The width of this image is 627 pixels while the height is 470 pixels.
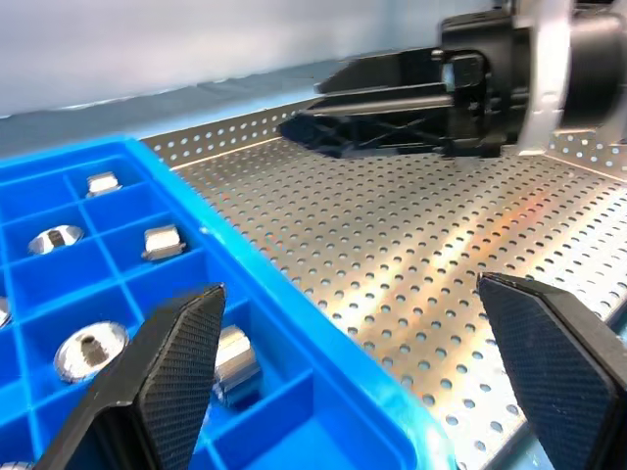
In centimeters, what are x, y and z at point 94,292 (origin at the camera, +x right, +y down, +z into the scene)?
(-11.7, 2.9, 20.5)

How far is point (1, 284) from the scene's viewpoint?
215 mm

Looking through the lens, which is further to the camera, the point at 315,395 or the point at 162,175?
the point at 162,175

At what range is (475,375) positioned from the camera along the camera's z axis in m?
0.228

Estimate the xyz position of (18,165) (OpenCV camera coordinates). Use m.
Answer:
(-0.218, -0.053, 0.280)

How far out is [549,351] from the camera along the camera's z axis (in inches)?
2.90

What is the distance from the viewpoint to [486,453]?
0.614 ft

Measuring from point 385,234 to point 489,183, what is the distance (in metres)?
0.165

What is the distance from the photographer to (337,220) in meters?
0.358

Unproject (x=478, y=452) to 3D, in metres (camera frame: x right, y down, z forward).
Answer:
(0.081, 0.106, 0.188)

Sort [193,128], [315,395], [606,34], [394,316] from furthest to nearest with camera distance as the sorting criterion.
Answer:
[193,128], [394,316], [315,395], [606,34]

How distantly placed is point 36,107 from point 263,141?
0.366 metres

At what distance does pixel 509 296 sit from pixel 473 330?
0.188 m

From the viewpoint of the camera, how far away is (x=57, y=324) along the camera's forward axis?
0.654 feet

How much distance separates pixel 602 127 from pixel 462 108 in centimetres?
5.8

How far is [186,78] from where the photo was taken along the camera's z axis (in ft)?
2.276

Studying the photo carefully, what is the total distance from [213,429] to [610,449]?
166mm

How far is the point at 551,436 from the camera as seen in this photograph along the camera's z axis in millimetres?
74

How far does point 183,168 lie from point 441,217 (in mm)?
273

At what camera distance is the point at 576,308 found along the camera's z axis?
0.245 feet

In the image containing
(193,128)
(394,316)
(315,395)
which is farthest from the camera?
(193,128)

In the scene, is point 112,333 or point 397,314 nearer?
point 112,333

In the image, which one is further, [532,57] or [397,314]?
[397,314]
